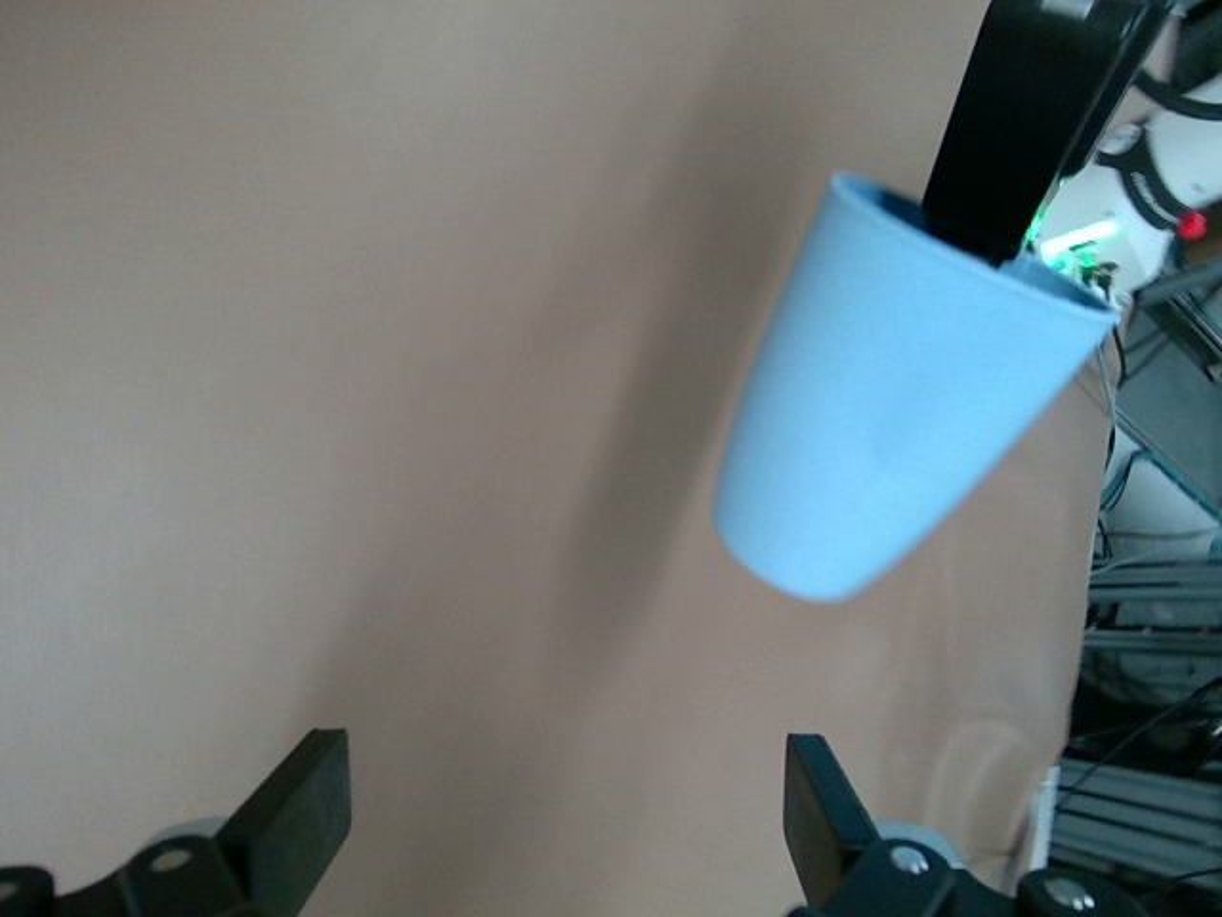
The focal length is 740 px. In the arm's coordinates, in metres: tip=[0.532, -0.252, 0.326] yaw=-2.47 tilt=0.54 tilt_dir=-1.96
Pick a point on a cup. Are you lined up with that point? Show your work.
Cup: pixel (900, 390)
Where the gripper would land: (351, 651)
Offset right in the picture ≈ 0.144 m
Offset up in the picture ≈ 0.104 m
Picture right, in the arm's axes = (cos(yaw), sin(yaw)) = (cos(-2.47), sin(-2.47)) = (-0.783, -0.622)
Picture up, in the arm's axes = (-sin(yaw), cos(yaw)) = (0.622, -0.783)
Move = offset right × picture right + offset up × picture up = 0.144 × (-0.783, -0.622) + 0.104 × (0.622, -0.783) = (-0.048, -0.171) m
Target = tip + move = (0.532, -0.252) + (-0.048, -0.171) = (0.484, -0.423) m
Distance to move = √((-0.048)² + (-0.171)²) = 0.178 m
Lined up (within 0.02 m)? 0.178 ≥ 0.02, so no
